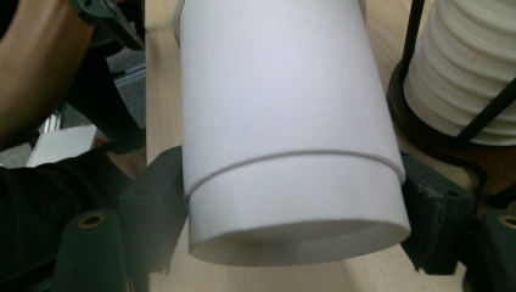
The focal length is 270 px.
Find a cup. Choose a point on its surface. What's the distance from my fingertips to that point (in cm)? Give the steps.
Where the fingertips would meet: pixel (278, 161), depth ≈ 11.2 cm
Cup: pixel (286, 122), depth ≈ 5.6 cm
Forward = object depth - fingertip depth = 5.6 - 11.2 = -5.6 cm
Right of the fingertips ≈ -0.3 cm
Down from the fingertips ≈ -1.1 cm
Distance = √(forward² + right² + down²) = √((-5.6)² + (-0.3)² + (-1.1)²) = 5.7 cm
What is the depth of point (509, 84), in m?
0.113
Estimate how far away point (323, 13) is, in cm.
7.0
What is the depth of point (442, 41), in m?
0.134
